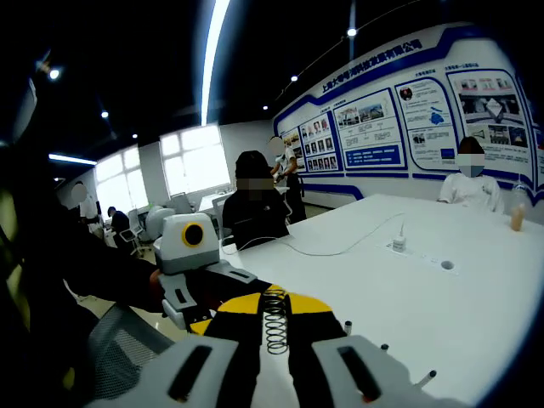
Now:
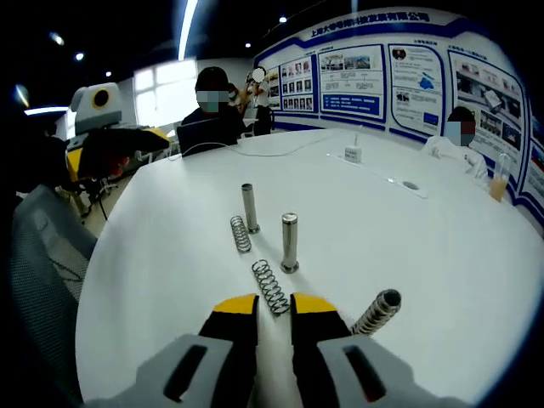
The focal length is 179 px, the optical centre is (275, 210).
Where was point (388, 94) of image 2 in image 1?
[405, 139]
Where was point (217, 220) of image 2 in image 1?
hidden
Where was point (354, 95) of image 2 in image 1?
[374, 147]
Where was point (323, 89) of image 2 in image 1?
[344, 146]
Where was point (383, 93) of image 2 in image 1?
[401, 140]
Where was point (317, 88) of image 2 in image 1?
[338, 146]
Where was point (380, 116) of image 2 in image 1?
[402, 164]
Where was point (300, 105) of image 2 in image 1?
[325, 165]
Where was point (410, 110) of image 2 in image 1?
[428, 151]
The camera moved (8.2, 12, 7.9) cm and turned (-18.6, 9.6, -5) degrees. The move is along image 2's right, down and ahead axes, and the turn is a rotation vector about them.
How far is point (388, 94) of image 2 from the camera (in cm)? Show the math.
In image 1: (405, 139)
Lens distortion: too large to triangulate
Depth ≈ 144.7 cm
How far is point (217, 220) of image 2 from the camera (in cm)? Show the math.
In image 1: hidden, so can't triangulate
Depth ≈ 23.0 cm
